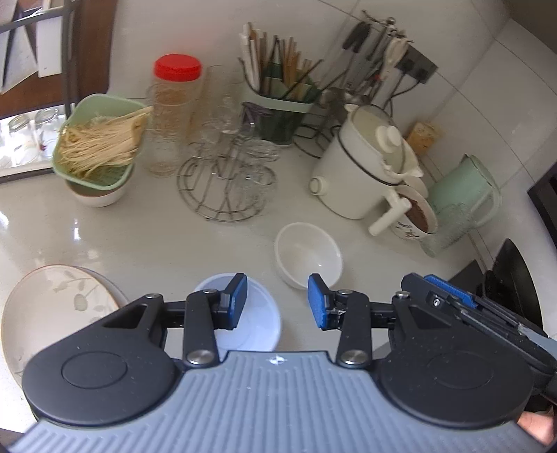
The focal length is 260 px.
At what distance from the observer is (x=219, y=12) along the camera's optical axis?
14.26 inches

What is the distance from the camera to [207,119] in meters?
0.40

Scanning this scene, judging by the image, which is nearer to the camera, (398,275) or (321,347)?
(321,347)

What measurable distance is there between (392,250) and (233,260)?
371 millimetres

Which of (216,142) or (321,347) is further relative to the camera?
(216,142)

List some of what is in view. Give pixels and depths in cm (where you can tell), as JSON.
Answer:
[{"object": "bluish-white bowl", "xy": [258, 321], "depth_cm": 32.7}, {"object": "green kettle", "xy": [467, 187], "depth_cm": 59.3}, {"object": "wire glass rack", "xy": [226, 181]}, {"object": "chopstick holder", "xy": [279, 104], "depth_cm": 48.1}, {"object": "red-lidded jar", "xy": [174, 111], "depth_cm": 38.0}, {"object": "small white bowl", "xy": [308, 254], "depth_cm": 45.2}]

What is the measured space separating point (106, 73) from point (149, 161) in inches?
7.31

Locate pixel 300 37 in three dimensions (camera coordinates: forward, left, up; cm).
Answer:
(46.7, -4.8, 39.4)

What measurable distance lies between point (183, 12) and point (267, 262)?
47.5cm

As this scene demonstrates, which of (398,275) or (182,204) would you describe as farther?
(398,275)

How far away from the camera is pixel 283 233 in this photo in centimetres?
40.7

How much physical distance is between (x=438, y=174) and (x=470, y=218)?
466 millimetres

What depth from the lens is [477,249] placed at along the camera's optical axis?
77.2 centimetres

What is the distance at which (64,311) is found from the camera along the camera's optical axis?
229 mm

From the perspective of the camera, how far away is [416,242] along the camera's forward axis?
619mm

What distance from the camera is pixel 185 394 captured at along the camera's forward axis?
45 mm

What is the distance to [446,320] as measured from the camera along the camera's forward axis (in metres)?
0.07

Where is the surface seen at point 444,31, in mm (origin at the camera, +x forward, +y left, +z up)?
(510, -503, 569)
